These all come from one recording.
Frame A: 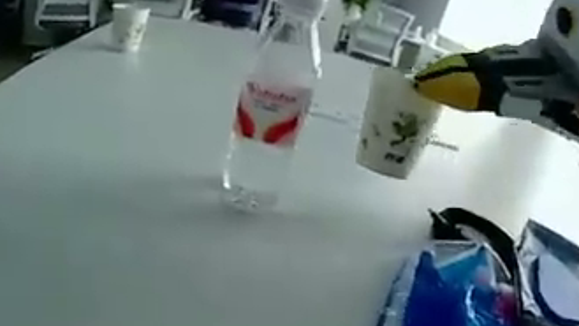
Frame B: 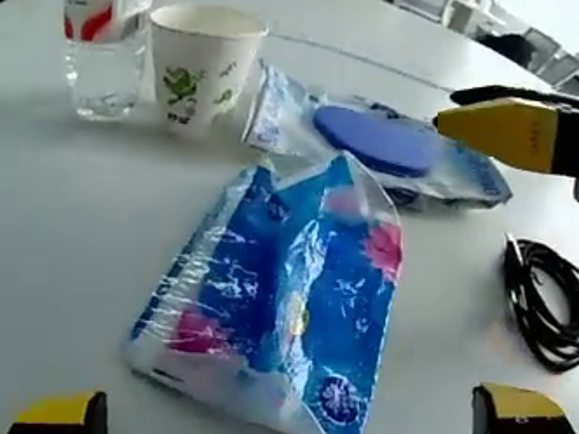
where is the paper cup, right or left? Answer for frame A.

right

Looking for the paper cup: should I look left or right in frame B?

left

